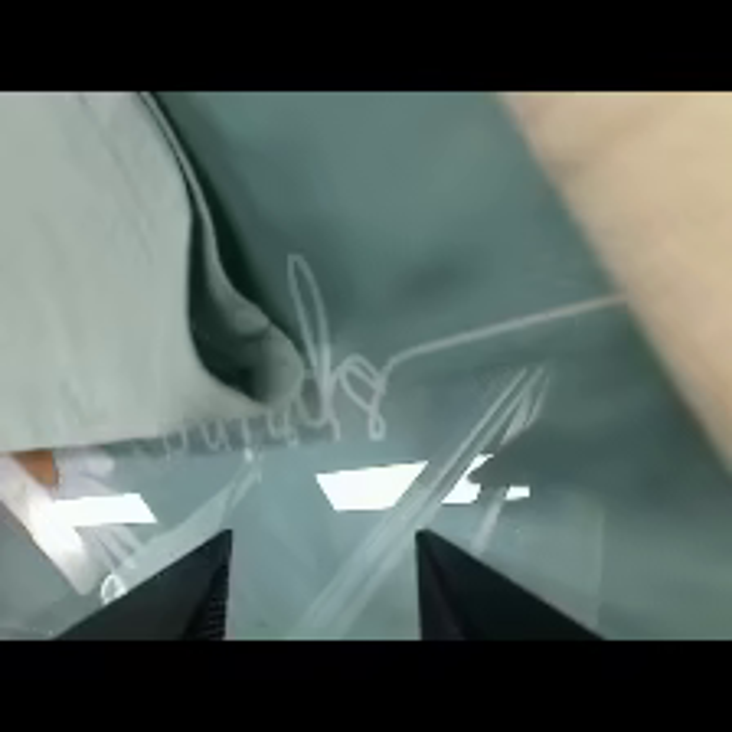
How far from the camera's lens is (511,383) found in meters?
0.150

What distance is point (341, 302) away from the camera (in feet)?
0.538

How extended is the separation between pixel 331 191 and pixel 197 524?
0.155 m

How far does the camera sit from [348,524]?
213 millimetres

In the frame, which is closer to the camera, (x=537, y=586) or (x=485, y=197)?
(x=485, y=197)

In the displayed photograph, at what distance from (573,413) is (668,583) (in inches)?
1.74

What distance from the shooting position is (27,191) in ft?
0.683

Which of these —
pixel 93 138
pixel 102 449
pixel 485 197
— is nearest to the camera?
pixel 485 197

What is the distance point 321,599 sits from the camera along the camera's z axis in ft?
0.816

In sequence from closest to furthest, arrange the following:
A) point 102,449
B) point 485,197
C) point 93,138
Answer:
1. point 485,197
2. point 93,138
3. point 102,449

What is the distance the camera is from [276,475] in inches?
8.66

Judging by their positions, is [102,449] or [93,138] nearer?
[93,138]

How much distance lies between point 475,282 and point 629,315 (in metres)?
0.028

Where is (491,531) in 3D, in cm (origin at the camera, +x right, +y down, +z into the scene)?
(4.2, 3.0, 17.9)

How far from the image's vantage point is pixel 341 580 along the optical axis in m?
0.234

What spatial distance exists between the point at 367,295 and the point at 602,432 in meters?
0.055

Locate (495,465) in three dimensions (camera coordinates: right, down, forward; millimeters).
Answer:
(39, 13, 166)

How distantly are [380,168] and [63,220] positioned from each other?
105mm

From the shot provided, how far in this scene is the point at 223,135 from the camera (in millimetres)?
157

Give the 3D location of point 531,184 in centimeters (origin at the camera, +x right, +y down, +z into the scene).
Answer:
(3.5, -3.7, 12.3)

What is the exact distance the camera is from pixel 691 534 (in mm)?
146

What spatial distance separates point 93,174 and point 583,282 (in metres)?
0.122
